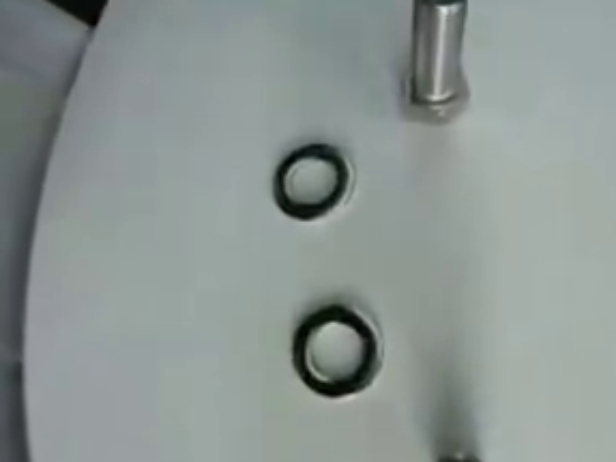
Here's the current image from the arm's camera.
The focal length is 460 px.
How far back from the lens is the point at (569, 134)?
Maybe 17.8cm.
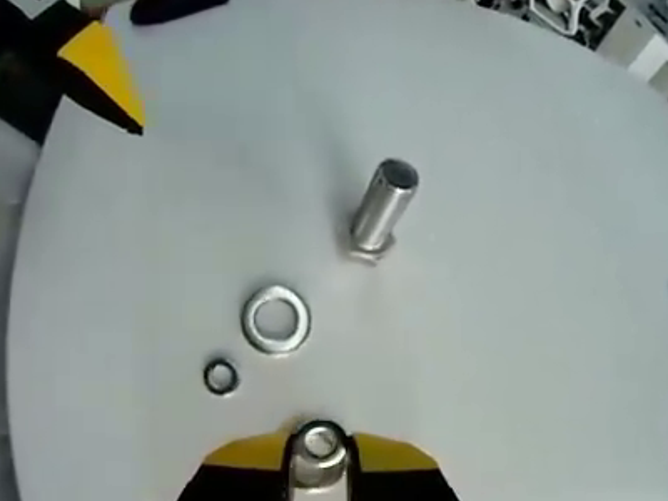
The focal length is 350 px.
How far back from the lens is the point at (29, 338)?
Maybe 14.4cm.
